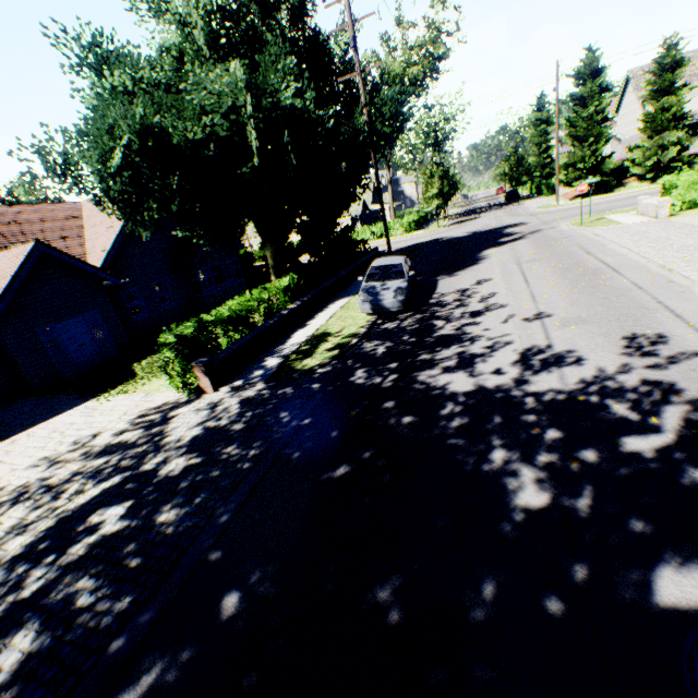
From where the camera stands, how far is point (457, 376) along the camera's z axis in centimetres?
757

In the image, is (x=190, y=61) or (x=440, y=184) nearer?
(x=190, y=61)

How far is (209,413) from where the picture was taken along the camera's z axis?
8.48 meters

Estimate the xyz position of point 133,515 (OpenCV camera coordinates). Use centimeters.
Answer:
(-346, 267, 561)

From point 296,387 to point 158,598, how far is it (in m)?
5.09

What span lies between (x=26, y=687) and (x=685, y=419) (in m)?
8.63

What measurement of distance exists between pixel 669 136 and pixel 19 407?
155ft

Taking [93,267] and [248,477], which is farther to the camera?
[93,267]

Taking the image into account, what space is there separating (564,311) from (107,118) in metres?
15.3

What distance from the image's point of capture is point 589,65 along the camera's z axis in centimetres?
3020

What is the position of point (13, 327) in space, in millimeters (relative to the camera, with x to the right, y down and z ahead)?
(-12297, -780, 12797)

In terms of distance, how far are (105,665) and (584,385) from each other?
7.74m

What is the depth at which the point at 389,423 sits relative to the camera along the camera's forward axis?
21.3 feet

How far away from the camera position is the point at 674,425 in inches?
196

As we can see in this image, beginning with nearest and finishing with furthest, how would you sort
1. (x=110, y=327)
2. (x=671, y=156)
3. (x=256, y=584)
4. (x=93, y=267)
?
(x=256, y=584), (x=93, y=267), (x=110, y=327), (x=671, y=156)

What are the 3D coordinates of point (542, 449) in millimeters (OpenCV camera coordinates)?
(2821, 1470, 5086)

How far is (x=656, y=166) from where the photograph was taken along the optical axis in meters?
32.1

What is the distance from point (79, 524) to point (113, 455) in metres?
2.14

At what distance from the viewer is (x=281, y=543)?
455 cm

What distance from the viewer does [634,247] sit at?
14031 mm

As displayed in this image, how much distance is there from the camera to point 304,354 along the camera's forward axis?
10641 mm

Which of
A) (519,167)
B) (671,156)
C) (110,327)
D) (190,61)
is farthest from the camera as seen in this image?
(519,167)

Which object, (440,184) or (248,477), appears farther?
(440,184)
